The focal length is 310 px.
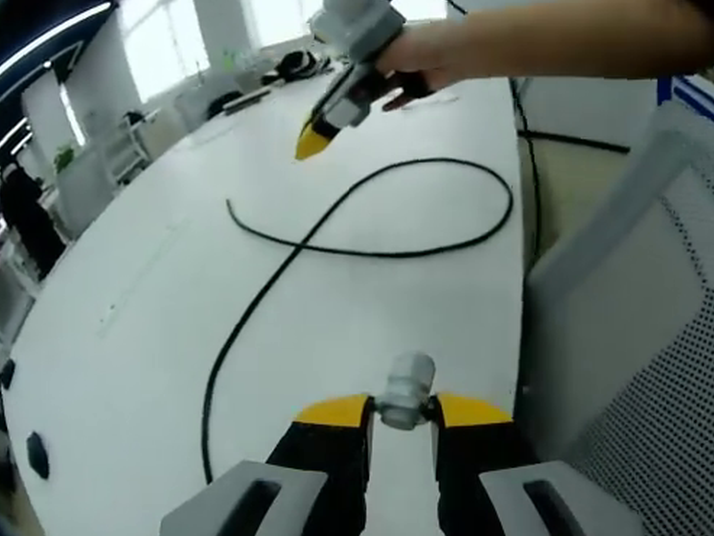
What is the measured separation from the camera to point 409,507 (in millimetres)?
174

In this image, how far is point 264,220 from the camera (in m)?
0.46

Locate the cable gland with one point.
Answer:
(407, 383)

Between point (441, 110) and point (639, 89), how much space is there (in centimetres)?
194.9

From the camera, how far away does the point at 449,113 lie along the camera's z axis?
61.3 cm

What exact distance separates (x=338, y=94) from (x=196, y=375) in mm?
320

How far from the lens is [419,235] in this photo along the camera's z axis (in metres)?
0.36

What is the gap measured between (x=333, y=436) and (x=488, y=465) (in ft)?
0.15

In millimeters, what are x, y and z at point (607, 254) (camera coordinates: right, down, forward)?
(212, -10, 197)

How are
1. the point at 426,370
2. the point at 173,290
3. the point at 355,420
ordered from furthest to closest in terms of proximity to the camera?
the point at 173,290 > the point at 426,370 > the point at 355,420

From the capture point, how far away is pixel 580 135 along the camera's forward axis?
1625 millimetres

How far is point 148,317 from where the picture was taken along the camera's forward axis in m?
0.37

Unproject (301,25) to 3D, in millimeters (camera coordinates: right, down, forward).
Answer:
(-547, -1999, 1945)

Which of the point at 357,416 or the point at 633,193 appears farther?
the point at 633,193

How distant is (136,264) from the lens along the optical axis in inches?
18.55

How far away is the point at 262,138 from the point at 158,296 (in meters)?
0.51

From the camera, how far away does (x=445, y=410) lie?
0.305 feet

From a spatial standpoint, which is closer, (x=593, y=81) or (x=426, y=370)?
(x=426, y=370)
